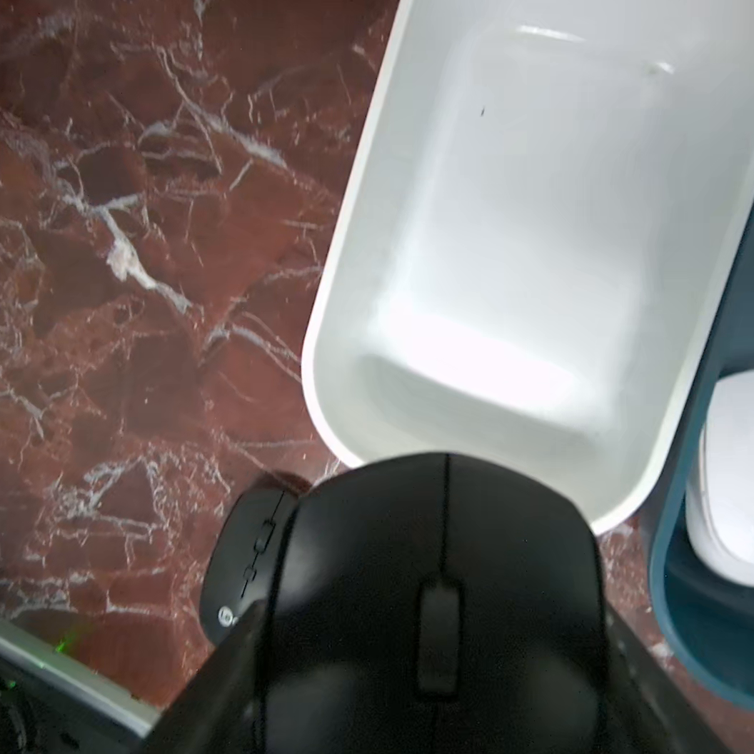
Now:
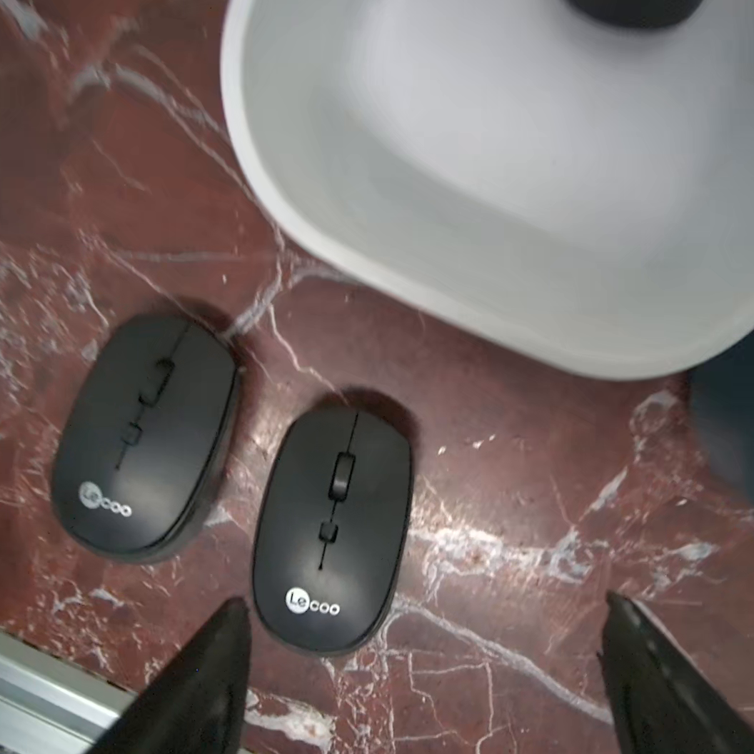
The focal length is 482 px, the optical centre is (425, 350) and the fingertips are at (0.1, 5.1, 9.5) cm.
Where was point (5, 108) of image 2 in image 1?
[167, 356]
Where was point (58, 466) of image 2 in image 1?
[203, 594]
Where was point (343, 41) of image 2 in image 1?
[369, 308]
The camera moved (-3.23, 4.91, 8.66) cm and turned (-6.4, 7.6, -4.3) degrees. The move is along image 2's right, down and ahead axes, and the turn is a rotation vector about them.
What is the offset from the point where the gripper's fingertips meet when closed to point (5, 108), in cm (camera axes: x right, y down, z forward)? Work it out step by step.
In image 1: (167, 356)
Lens distortion: small, but non-square pixels can throw off triangulation
Depth ≈ 19.7 cm
Right of the camera ≈ -17.3 cm
Down from the camera ≈ -9.3 cm
Offset = (right, down, depth) - fingertips = (-17.3, -9.3, 19.7) - (0.1, 5.1, 9.5) = (-17.4, -14.4, 10.2) cm
Is that point where the fingertips would close? no
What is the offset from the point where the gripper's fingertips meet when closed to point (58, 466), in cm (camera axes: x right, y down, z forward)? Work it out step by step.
In image 1: (203, 594)
Lens distortion: small, but non-square pixels can throw off triangulation
Depth ≈ 18.3 cm
Right of the camera ≈ -14.0 cm
Down from the camera ≈ 4.1 cm
Offset = (right, down, depth) - fingertips = (-14.0, 4.1, 18.3) - (0.1, 5.1, 9.5) = (-14.1, -1.0, 8.8) cm
Is that point where the fingertips would close? no
